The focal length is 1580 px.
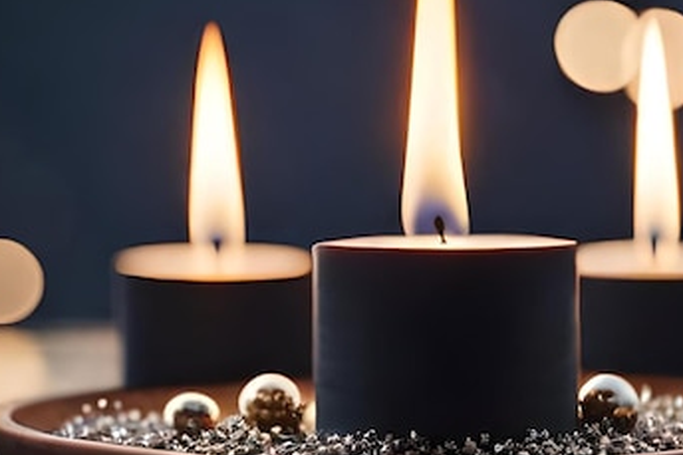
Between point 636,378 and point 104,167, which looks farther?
point 104,167

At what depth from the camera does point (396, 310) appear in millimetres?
566

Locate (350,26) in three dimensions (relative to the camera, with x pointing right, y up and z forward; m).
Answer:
(0.01, 0.24, 1.89)

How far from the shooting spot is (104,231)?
6.40 ft

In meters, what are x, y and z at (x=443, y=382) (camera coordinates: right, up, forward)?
(0.04, -0.06, 0.57)

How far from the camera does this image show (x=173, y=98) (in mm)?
1909

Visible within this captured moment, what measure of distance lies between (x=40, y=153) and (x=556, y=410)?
4.64 feet

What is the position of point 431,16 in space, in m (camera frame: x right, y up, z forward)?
(0.04, 0.09, 0.66)

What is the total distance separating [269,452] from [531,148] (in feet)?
4.44

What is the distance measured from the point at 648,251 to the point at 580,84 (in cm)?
98

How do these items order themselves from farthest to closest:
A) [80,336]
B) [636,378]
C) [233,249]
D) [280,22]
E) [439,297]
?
1. [280,22]
2. [80,336]
3. [233,249]
4. [636,378]
5. [439,297]

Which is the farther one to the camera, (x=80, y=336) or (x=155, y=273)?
(x=80, y=336)

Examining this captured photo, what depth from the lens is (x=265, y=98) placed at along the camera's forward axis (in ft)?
6.24

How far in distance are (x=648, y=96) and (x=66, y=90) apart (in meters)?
1.05

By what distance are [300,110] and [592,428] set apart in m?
1.30

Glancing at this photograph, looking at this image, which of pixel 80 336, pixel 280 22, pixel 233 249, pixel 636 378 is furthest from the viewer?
pixel 280 22

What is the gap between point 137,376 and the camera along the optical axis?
2.73ft

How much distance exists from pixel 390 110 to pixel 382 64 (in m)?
0.06

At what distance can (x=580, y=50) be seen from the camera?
188 centimetres

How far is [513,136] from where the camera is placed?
6.24ft

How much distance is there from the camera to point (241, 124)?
192cm

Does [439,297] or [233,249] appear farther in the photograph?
[233,249]

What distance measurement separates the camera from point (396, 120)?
1.90 metres
